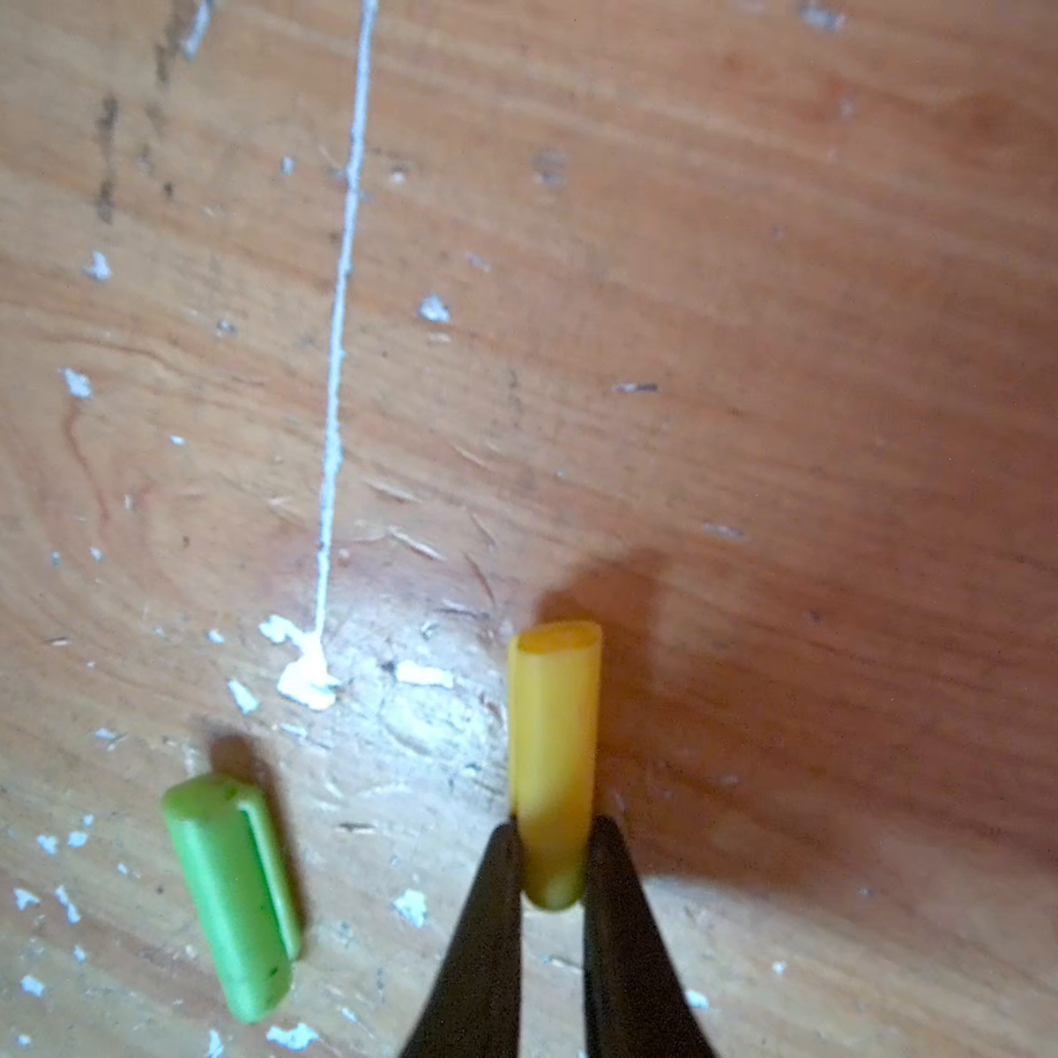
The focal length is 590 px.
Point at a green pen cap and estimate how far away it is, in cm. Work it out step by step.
Location: (218, 821)
Edge pixels: (204, 775), (280, 1000)
Size in the image = √((280 − 204)² + (1000 − 775)²) = 237 px
Physical size ≈ 4.2 cm
Depth = focal length × physical size ÷ size in the image = 590 × 4.2 ÷ 237 = 10.5 cm
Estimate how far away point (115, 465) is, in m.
0.099
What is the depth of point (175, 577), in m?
0.101
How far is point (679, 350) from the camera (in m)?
0.079
